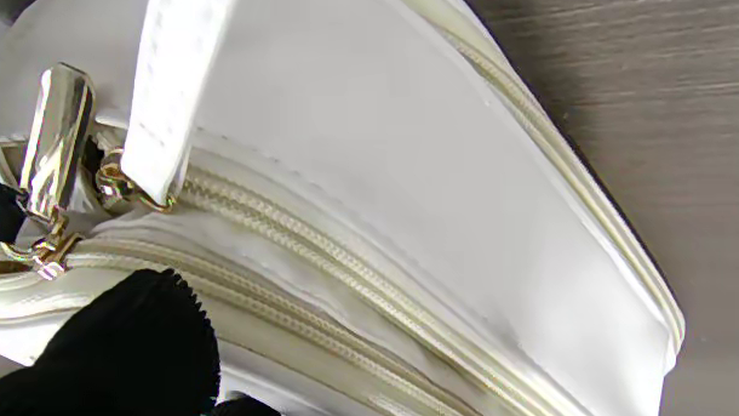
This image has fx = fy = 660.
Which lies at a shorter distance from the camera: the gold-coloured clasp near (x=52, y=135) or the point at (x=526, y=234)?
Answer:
Closer: the gold-coloured clasp near (x=52, y=135)
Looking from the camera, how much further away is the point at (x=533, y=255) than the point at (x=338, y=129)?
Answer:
That's about 3.0 cm.
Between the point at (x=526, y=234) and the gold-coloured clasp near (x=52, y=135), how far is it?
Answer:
approx 10.8 cm
